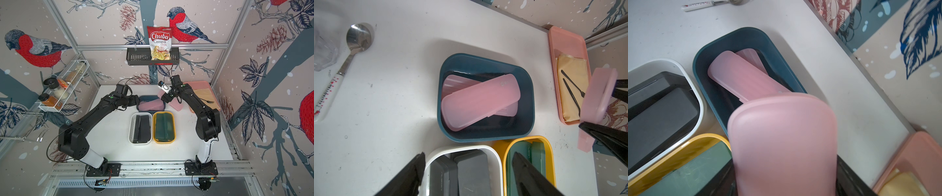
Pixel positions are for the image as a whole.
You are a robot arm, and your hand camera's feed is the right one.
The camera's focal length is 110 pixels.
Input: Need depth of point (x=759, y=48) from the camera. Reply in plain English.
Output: Roughly 28.3cm from the viewpoint.
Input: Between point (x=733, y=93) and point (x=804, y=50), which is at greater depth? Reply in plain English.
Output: Point (x=804, y=50), it's more distant.
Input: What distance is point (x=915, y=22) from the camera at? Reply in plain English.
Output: Looks like 24.4cm.
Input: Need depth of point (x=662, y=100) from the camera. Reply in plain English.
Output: 20.4cm.
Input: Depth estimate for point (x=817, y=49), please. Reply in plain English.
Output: That's 33.0cm.
